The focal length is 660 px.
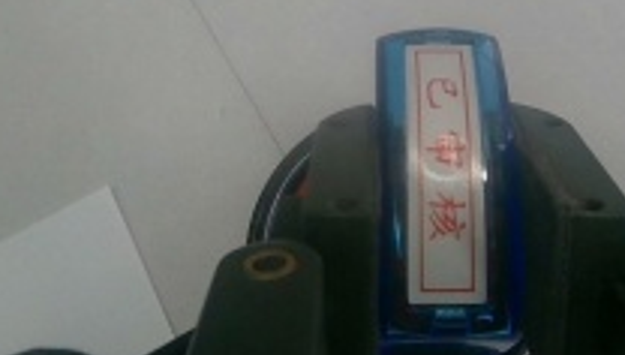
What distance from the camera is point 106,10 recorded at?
0.606ft

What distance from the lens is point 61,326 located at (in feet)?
0.514

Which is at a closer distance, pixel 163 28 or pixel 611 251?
pixel 611 251

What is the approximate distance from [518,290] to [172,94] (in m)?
0.113

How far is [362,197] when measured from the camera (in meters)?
0.080

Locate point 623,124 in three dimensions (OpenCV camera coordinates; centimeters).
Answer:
(7.8, -1.3, 15.7)

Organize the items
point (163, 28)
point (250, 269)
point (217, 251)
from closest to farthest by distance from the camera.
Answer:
point (250, 269)
point (217, 251)
point (163, 28)

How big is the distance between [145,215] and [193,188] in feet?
0.042

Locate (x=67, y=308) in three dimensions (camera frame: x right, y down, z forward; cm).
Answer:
(-5.5, 2.9, 15.8)

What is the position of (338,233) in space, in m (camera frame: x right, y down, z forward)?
(0.003, 0.006, 0.077)

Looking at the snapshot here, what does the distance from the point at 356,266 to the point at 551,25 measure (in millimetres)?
120

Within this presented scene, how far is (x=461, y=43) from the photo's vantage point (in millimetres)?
101

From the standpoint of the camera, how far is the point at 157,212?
0.535 feet

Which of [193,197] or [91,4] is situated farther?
[91,4]

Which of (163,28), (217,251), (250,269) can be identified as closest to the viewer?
(250,269)

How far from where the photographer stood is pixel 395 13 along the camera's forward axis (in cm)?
17.5

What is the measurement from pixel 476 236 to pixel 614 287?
0.82 inches

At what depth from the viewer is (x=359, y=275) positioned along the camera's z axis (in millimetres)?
78

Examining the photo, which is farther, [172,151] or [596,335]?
[172,151]

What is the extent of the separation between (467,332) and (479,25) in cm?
10.5

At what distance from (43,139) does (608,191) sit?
14.2cm

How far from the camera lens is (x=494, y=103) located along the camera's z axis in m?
0.094

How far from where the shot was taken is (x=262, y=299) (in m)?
0.068
